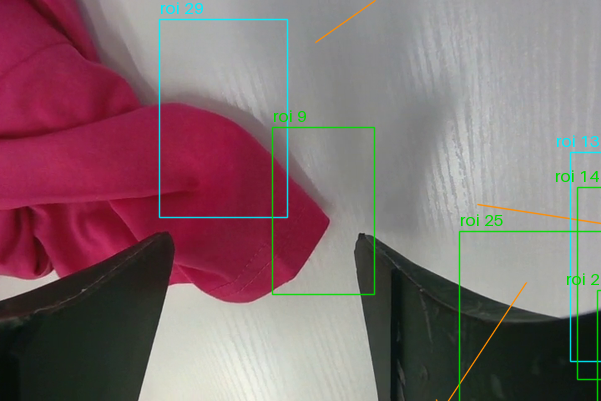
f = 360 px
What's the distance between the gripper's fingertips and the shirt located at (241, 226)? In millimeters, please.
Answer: Around 12mm to the shirt located at (241, 226).
